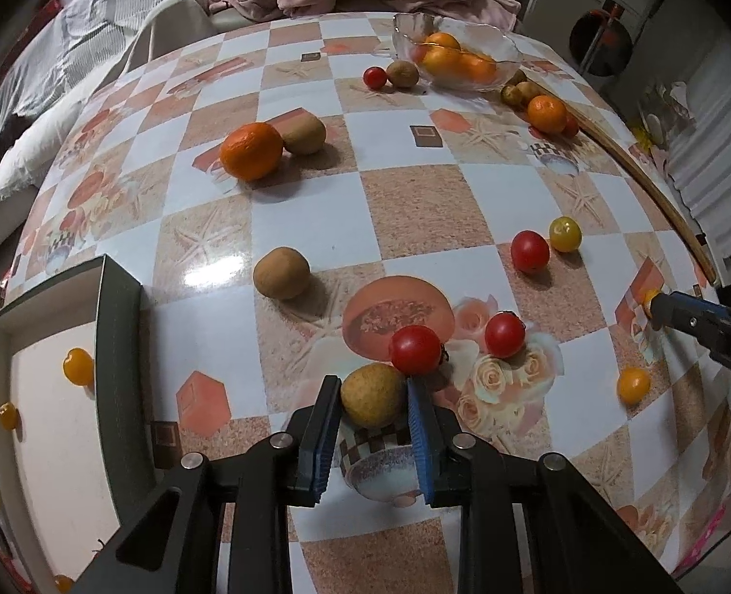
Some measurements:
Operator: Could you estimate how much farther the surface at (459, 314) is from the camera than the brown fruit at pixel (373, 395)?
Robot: Approximately 4.0 cm.
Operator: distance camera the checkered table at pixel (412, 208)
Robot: About 16.3 cm from the camera.
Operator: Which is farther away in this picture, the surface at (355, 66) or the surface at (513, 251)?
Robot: I'd go with the surface at (355, 66).
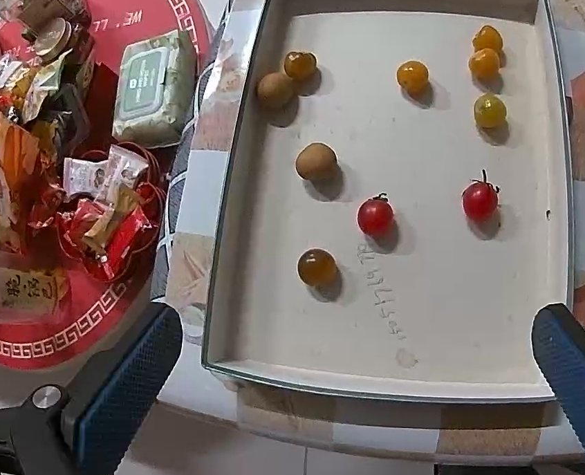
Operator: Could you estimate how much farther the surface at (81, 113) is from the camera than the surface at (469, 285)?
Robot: Approximately 25.7 cm.
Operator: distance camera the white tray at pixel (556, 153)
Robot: About 22.9 cm from the camera.
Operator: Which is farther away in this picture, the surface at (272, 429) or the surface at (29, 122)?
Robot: I'd go with the surface at (29, 122).
